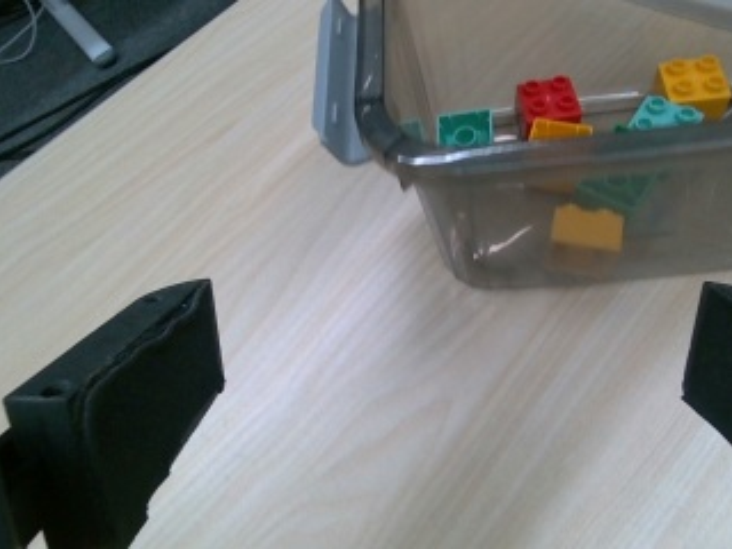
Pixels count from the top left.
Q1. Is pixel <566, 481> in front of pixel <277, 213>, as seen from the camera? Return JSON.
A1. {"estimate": true}

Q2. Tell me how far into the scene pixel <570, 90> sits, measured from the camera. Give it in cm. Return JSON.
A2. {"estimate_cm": 28.0}

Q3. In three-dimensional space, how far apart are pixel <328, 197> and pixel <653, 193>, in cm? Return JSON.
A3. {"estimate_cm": 19.7}

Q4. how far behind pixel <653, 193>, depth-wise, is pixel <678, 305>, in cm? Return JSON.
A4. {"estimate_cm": 7.4}

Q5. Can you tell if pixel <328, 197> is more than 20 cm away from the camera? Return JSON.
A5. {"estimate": true}

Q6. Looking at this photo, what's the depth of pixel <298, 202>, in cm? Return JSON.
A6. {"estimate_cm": 31.9}

